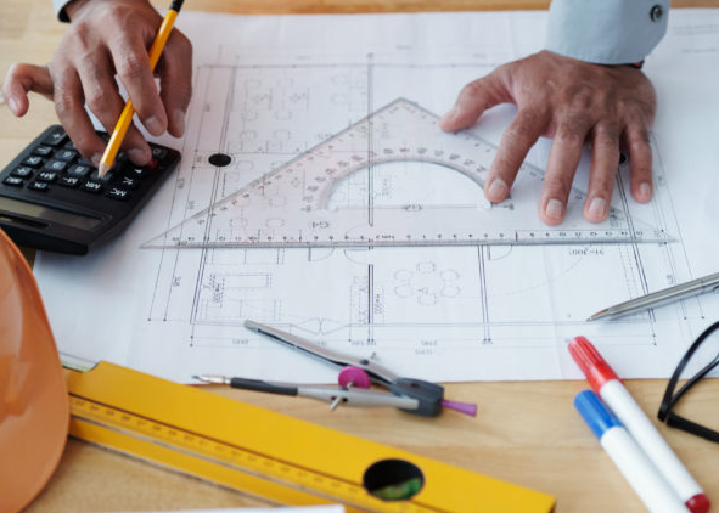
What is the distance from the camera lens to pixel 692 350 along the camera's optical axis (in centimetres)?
69

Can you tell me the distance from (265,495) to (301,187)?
360 mm

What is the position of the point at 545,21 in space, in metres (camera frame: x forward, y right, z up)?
(1.09, 0.24, 0.30)

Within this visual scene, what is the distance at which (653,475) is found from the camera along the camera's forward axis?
60 cm

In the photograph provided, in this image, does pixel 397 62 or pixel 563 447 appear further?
pixel 397 62

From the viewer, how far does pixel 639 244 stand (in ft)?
2.65

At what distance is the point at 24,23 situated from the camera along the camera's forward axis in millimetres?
1117

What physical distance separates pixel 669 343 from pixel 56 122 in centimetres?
69

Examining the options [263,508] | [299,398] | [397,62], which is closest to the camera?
[263,508]

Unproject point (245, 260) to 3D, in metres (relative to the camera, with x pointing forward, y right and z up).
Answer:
(0.80, -0.11, 0.00)

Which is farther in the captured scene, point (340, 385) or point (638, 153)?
point (638, 153)

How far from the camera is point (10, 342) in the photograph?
0.59 m

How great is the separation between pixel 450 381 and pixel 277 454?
161 millimetres

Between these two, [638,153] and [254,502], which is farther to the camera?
[638,153]

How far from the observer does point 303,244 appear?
0.81 m

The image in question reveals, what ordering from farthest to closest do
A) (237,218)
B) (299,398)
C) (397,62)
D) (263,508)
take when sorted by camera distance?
(397,62)
(237,218)
(299,398)
(263,508)

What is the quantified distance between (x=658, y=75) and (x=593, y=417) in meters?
0.54

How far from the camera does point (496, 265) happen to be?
789 mm

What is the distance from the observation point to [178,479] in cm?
62

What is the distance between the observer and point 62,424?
0.64 meters

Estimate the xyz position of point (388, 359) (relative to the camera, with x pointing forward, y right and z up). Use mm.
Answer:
(710, 24, -85)

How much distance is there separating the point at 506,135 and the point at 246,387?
407mm

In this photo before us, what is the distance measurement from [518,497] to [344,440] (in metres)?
0.13
